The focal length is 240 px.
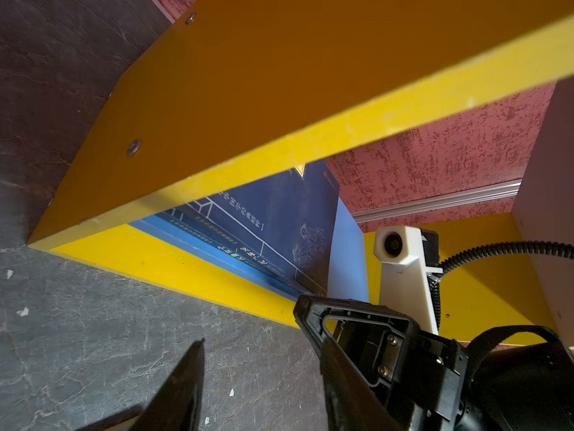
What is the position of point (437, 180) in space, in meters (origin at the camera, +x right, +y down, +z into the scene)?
(0.463, -0.101, 0.808)

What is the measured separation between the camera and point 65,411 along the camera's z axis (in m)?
0.178

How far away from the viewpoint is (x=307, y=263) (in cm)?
21.8

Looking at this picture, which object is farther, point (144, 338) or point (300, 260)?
point (144, 338)

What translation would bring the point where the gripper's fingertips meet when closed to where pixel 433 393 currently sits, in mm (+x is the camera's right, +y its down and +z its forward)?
(105, 58, 75)

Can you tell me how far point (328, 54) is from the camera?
0.237 ft

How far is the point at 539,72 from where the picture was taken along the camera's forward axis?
5.0cm

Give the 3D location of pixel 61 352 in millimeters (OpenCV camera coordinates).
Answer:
(-186, 106, 182)

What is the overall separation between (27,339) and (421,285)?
313 mm

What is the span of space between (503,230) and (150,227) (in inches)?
21.89

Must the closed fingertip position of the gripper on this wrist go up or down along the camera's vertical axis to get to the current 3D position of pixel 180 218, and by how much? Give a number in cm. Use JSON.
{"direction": "up", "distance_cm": 4.9}

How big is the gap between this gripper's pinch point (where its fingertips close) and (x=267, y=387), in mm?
384

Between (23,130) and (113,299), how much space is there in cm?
15.8

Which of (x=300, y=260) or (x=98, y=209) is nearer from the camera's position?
(x=98, y=209)

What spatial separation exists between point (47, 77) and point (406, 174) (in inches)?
31.98

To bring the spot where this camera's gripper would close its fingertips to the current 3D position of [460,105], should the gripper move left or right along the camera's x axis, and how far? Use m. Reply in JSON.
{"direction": "right", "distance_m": 0.047}

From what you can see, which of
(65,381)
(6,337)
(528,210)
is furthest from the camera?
(528,210)

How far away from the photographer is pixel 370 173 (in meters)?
0.772

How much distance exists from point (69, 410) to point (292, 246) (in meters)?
0.220

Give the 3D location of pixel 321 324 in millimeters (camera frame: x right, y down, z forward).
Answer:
(23, 71, 172)

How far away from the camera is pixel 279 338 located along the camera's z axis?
0.462 meters

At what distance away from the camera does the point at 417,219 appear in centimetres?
96.9

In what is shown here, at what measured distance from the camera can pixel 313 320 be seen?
0.171 m

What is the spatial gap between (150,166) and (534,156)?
1.463ft

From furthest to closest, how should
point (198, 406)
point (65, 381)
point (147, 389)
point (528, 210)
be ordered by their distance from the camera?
point (528, 210) → point (147, 389) → point (65, 381) → point (198, 406)

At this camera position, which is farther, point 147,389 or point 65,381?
point 147,389

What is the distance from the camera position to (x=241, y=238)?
14.5 cm
